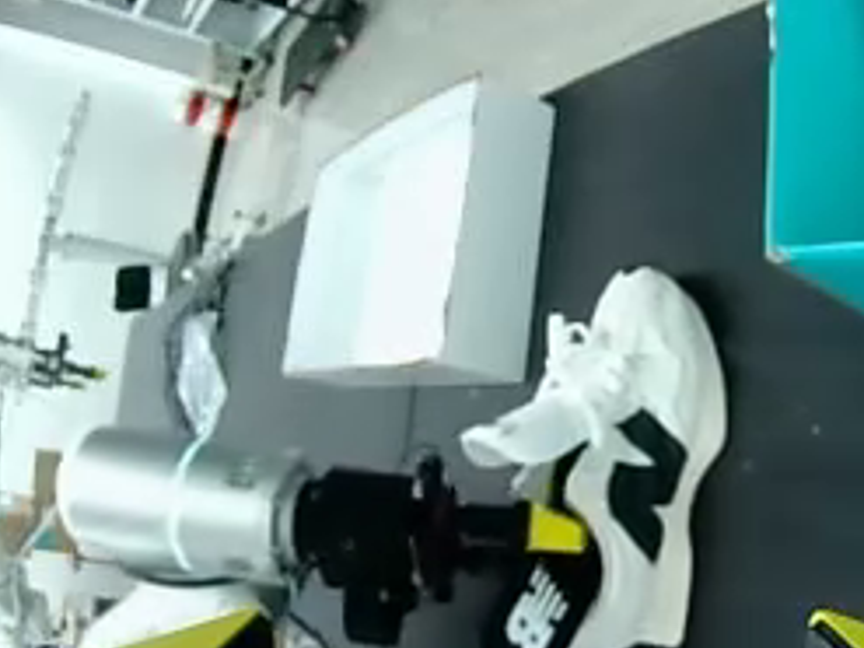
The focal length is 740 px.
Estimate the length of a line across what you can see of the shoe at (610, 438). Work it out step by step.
Physical size ~ 22.6 cm
Edges: (553, 321), (688, 595)
Apparent size = sqrt((688 - 553)**2 + (595 - 321)**2) = 305 px
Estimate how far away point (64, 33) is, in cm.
384.1
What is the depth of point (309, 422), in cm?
108.2
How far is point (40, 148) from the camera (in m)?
3.882
